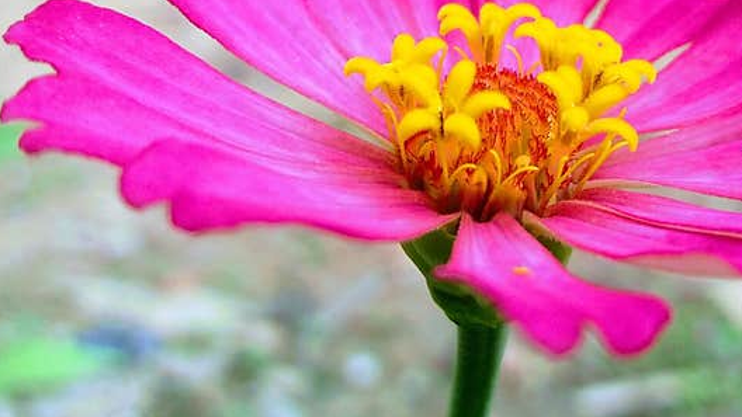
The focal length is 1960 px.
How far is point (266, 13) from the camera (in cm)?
12.9
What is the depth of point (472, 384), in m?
0.120
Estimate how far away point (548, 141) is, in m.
0.125
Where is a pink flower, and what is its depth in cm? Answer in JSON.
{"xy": [508, 106], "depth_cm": 12.5}
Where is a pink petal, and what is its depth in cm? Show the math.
Location: (196, 117)
Endpoints: (6, 37), (444, 222)
Apparent span = sqrt((444 - 6)^2 + (222 - 37)^2) = 475 px
Real span ≈ 2.8 cm
Depth = focal length * real span / apparent span = 1960 * 2.8 / 475 = 11.6 cm
